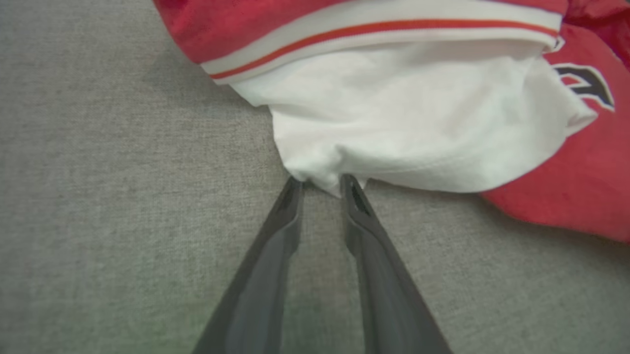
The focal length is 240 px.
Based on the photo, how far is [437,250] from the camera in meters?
0.099

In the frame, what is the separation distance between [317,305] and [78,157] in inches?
4.15

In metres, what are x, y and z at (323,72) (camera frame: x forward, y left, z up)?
(0.104, -0.003, 0.042)

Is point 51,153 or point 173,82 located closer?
point 51,153

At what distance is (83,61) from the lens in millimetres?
112

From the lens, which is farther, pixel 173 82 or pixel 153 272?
pixel 173 82

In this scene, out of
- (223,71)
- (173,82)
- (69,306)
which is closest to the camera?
(69,306)

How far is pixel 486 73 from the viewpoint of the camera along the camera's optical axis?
101 mm

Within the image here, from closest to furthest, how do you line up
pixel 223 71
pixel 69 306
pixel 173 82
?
1. pixel 69 306
2. pixel 223 71
3. pixel 173 82

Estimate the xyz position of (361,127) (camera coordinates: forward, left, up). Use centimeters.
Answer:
(10.4, -2.0, 1.8)

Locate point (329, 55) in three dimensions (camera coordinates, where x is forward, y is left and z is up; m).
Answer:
(0.102, -0.006, 0.049)

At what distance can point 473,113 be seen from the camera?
95 mm

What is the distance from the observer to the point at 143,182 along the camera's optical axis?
8.9 cm

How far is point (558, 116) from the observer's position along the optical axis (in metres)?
0.090

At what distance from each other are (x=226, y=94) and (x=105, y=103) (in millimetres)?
52

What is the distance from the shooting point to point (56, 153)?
0.087m

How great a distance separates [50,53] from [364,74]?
155 millimetres

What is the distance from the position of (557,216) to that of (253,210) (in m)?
0.117

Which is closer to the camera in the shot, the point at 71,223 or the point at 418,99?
the point at 71,223

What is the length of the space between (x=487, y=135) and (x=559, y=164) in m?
0.028

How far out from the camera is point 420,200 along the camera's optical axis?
109 millimetres

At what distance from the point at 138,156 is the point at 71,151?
25mm

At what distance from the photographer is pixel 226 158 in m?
0.100
